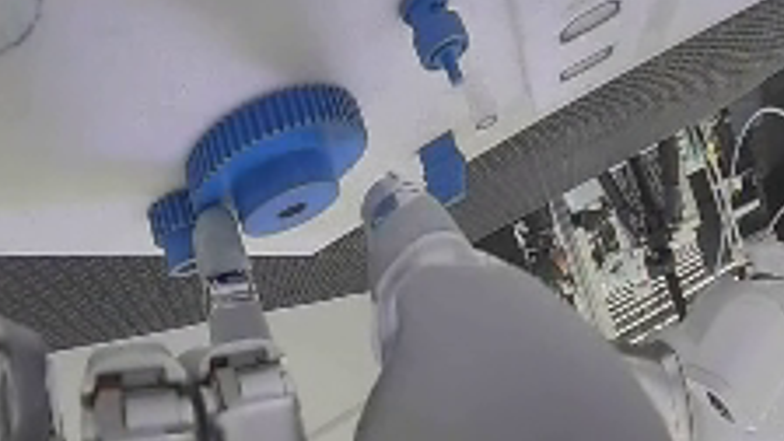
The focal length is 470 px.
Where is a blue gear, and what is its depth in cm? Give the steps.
Location: (281, 155)
Endpoints: (192, 204), (361, 120)
Size in the image = √((361 − 192)² + (204 − 120)²) = 189 px
Actual size ≈ 5.5 cm
Depth = focal length × actual size / size in the image = 470 × 5.5 / 189 = 13.7 cm
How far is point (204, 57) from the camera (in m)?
0.102
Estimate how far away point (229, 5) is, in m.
0.090
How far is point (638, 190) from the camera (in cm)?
69.9
